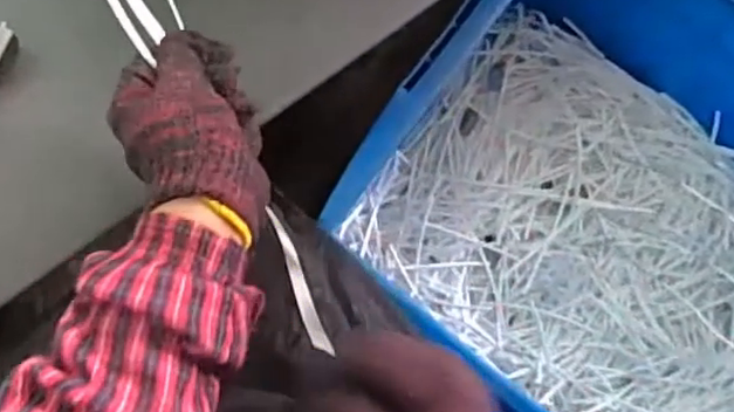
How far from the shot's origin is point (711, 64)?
0.80 meters

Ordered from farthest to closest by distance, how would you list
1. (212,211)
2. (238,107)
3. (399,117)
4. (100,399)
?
(399,117) → (238,107) → (212,211) → (100,399)

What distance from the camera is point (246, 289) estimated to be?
37.8 centimetres

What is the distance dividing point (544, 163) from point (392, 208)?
18.6 cm

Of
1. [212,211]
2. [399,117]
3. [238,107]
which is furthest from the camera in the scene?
[399,117]

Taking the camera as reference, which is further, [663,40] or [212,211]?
[663,40]

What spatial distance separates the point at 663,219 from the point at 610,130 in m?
0.12

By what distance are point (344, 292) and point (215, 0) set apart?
237mm

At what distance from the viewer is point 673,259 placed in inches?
34.06

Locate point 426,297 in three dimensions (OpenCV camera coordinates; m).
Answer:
(0.065, 0.102, 0.808)

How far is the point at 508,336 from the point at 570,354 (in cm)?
8.1

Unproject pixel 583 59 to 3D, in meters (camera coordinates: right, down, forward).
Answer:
(0.244, -0.168, 0.844)

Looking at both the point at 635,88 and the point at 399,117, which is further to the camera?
the point at 635,88

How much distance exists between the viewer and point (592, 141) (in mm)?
851

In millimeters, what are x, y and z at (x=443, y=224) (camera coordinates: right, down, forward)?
(86, 21, 839)

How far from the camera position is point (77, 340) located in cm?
33.6

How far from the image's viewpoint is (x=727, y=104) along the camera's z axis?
0.83 metres

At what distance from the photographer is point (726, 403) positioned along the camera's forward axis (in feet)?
2.84

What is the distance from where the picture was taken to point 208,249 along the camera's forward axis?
0.36m

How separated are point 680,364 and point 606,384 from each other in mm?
86

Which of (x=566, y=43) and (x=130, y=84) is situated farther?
(x=566, y=43)

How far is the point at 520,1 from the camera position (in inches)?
33.60

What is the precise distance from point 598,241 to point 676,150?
13.4cm
